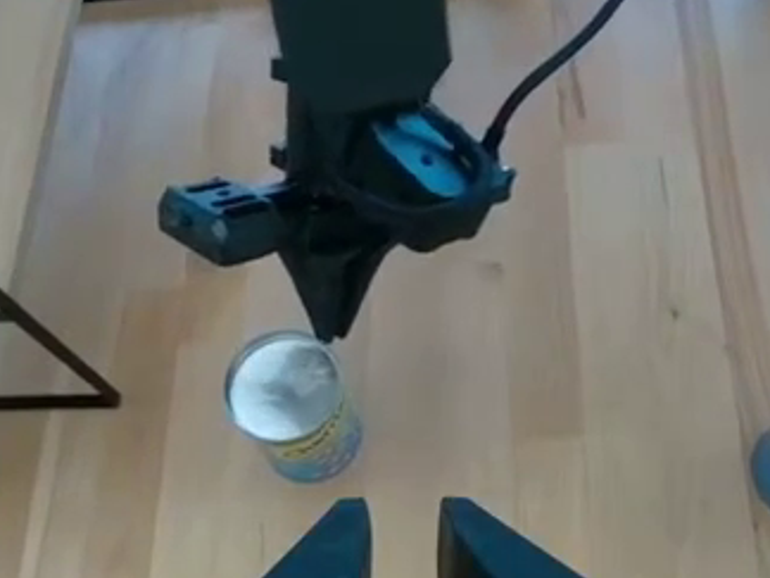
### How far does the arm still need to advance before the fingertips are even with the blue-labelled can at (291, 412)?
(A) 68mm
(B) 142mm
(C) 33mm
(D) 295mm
(D)

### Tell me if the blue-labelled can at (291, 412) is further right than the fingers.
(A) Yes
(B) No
(B)

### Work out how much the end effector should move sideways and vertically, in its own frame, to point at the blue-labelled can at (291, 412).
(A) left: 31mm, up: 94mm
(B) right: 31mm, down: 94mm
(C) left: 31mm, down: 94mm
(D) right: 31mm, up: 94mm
(C)

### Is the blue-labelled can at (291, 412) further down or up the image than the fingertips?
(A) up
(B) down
(A)

